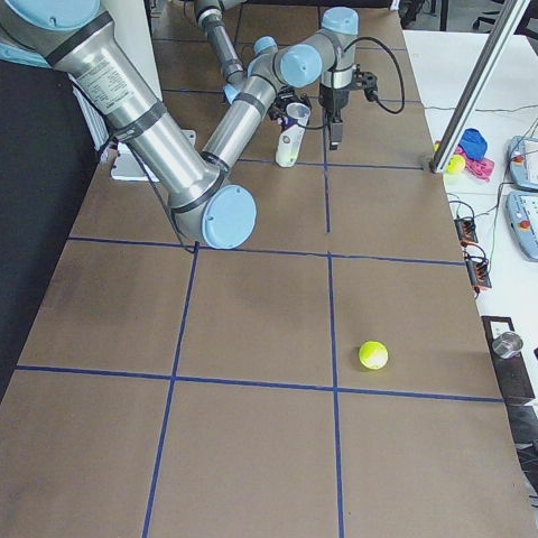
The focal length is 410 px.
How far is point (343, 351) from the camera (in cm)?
106.4
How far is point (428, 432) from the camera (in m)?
0.951
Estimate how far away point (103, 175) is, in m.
1.434
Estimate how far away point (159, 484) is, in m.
0.892
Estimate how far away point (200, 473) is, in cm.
90.3
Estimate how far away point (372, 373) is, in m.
1.029
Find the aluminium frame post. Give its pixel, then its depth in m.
(503, 28), 1.036 m
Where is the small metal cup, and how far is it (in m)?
(508, 343), 1.094 m
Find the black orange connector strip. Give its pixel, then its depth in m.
(478, 269), 1.287 m
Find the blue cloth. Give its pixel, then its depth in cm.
(473, 144), 166.9 cm
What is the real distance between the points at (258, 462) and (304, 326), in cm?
35.3
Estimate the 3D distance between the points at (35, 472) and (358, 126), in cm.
149.3
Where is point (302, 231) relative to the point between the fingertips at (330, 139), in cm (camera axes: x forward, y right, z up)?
17.9, -5.4, -23.4
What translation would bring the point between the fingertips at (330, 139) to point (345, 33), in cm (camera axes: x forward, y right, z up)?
-26.8, -1.9, 13.8
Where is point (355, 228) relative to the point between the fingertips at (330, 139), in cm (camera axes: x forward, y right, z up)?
18.8, 11.7, -22.3
